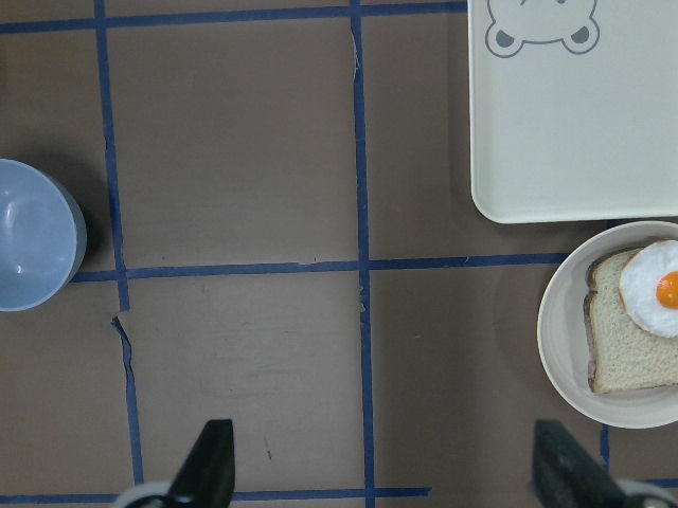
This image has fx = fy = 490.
Does reaching the bread mean moving the hand left or right?
Right
With respect to the gripper, is the plate @ (561, 332) located on the left or on the right?
Right
How far must the jaws travel forward to reach the level of the plate @ (561, 332)? [cm]
About 31.6 cm
what's the forward distance to the bread from the fingertips along the gripper's axis
[cm]
About 30.1 cm
